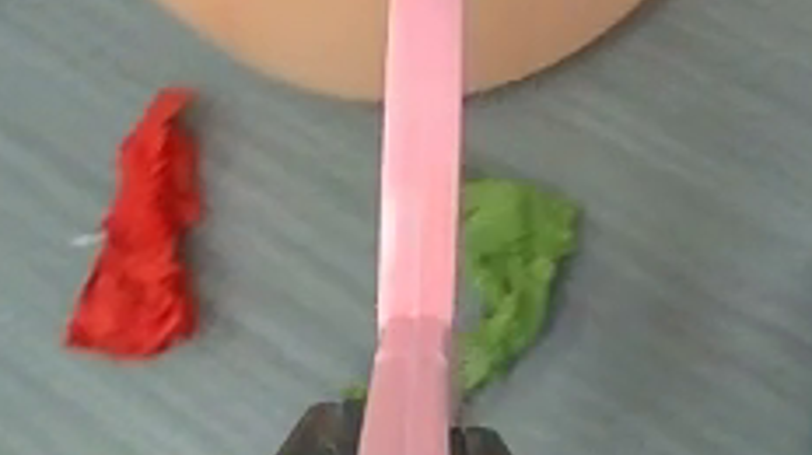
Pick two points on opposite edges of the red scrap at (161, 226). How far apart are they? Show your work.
True span ≈ 8.1 cm
Endpoints: (121, 359), (192, 125)
Apparent span = √((192 - 121)² + (359 - 125)²) = 245 px
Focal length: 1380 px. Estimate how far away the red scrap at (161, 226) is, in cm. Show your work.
Depth = focal length · true span / apparent span = 1380 · 8.1 / 245 = 45.6 cm
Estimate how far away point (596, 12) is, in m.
0.407
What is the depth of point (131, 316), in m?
0.433
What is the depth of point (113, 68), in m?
0.473
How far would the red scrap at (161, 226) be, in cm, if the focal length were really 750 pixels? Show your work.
Depth = focal length · true span / apparent span = 750 · 8.1 / 245 = 24.8 cm
